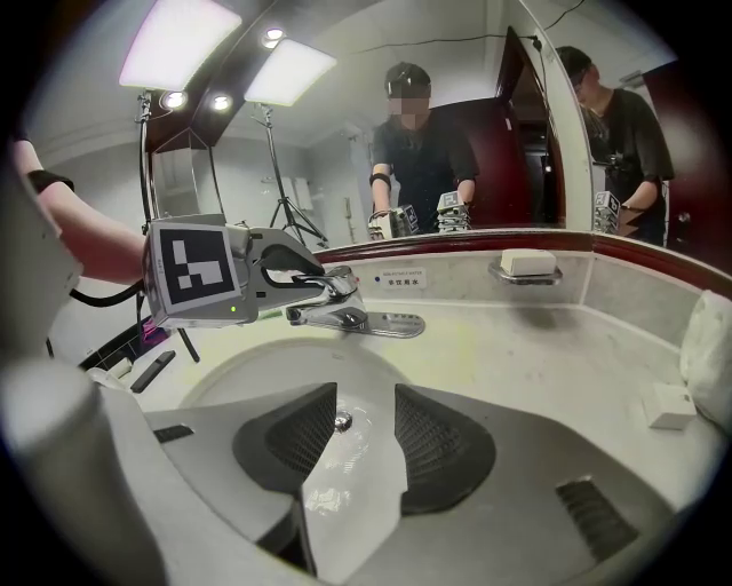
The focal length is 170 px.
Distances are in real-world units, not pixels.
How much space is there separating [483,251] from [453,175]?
748 millimetres

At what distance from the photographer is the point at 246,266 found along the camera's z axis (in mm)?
144

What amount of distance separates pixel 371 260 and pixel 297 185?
1.752 m

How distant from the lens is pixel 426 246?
11.75 inches

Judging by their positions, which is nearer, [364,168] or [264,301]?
[264,301]

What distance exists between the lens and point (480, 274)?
0.271 m

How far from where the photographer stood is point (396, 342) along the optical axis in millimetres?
261

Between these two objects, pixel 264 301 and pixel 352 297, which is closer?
pixel 264 301

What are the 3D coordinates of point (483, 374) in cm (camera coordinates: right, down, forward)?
(13.5, 9.2, 17.0)

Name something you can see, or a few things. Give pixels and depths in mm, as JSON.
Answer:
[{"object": "drain", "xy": [341, 422], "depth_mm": 309}]

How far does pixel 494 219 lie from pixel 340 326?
1490mm

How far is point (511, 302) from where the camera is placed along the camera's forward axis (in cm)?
26.2

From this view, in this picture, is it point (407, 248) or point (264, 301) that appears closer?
point (264, 301)

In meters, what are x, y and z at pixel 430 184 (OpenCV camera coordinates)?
(0.325, -0.576, 0.776)

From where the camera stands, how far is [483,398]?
144 mm

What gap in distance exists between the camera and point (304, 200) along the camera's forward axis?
5.397 ft

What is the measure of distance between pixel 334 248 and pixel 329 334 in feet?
0.666

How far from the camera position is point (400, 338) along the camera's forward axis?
10.52 inches
